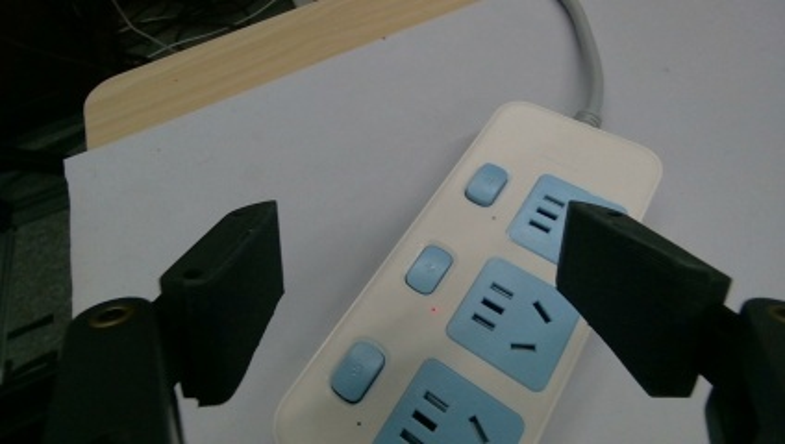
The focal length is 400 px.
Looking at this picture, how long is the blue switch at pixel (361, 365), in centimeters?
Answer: ~1.8 cm
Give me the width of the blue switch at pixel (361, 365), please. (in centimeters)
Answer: ~1.2 cm
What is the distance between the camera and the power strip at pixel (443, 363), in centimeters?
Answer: ~12.5 cm
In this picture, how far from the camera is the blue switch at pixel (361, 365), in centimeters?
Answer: ~12.6 cm
